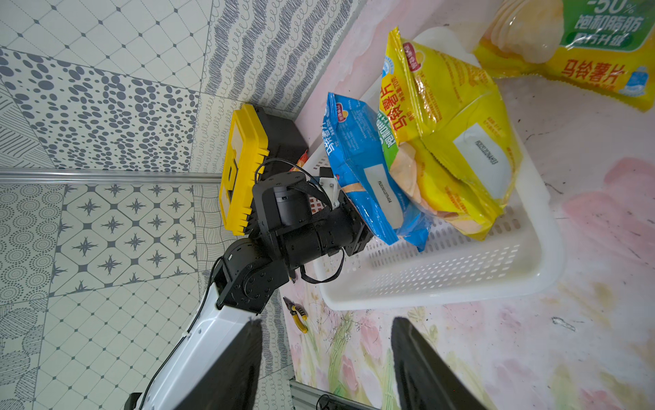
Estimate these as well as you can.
[INFO] the spot at pixel (378, 378) observed depth (centimetres): 46.0
[INFO] the spot at pixel (251, 35) observed depth (centimetres): 49.9
[INFO] the spot at pixel (250, 53) observed depth (centimetres): 53.3
[INFO] the spot at pixel (143, 223) observed depth (centimetres): 75.7
[INFO] the spot at pixel (452, 270) observed depth (centimetres): 28.6
[INFO] the spot at pixel (400, 126) observed depth (centimetres): 19.9
[INFO] the spot at pixel (172, 122) observed depth (centimetres): 64.7
